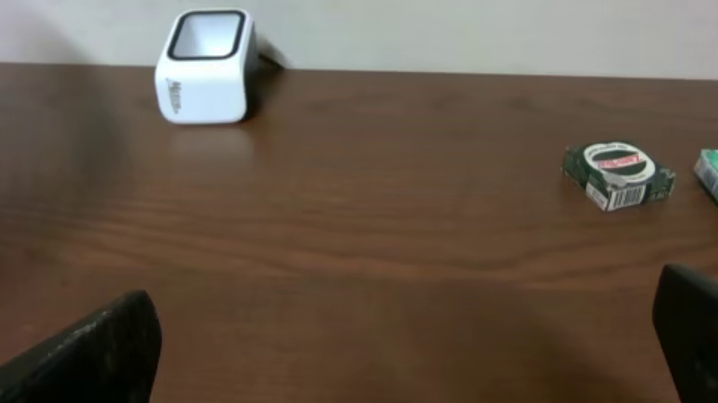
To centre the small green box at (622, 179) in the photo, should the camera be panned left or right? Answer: right
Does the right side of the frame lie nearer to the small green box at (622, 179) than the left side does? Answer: yes
